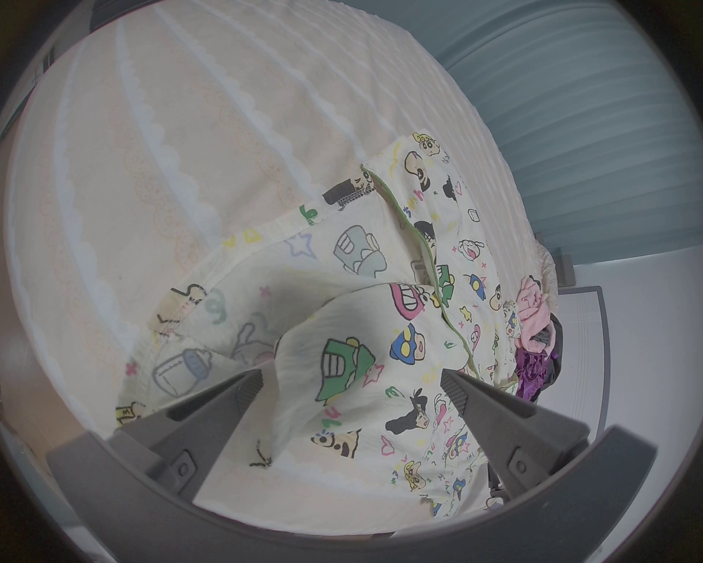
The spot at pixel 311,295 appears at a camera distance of 0.12 m.
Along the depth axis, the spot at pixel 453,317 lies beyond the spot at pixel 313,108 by 0.06 m.
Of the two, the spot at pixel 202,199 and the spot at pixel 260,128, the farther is the spot at pixel 260,128.
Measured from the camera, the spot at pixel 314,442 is 0.11 m away.
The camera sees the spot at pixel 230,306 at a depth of 0.10 m.
